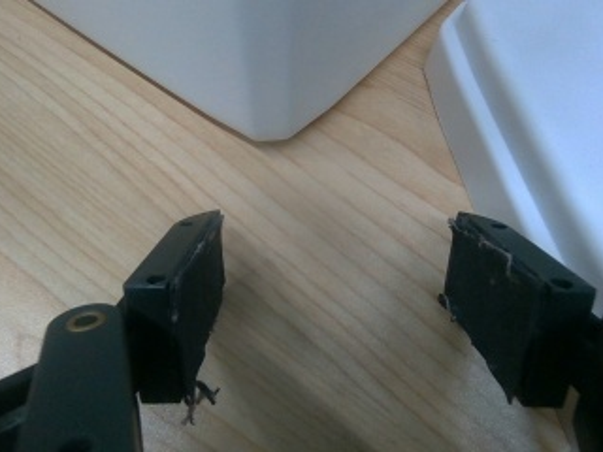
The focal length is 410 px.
Operator: The spot at [189, 375] or the white lid near [575, 121], farther from camera?
Robot: the white lid near [575, 121]
Operator: Is it the bin near [245, 57] or the spot at [368, 157] that's closer to the camera?
Robot: the bin near [245, 57]
Operator: The spot at [590, 351] — depth? A rough figure will do.
Robot: 6 centimeters
Operator: Work out how far the spot at [223, 417] is from the camera's viewpoint. A rough figure will do.
Robot: 9 centimeters
Operator: How far is the spot at [8, 306] from me, looking through this camera? A rough figure will do.
Robot: 10 centimeters
Operator: Which one is deeper in the image, the spot at [185, 257] or the spot at [155, 161]?
Robot: the spot at [155, 161]
Operator: What is the distance between the white lid near [575, 121] and the bin near [245, 57], measured point to point? A rough figure will do.
Robot: 8 centimeters
Operator: If you stretched a string from the spot at [368, 157] straight to the spot at [189, 375], how long would it be? A rough figure will do.
Robot: 9 centimeters
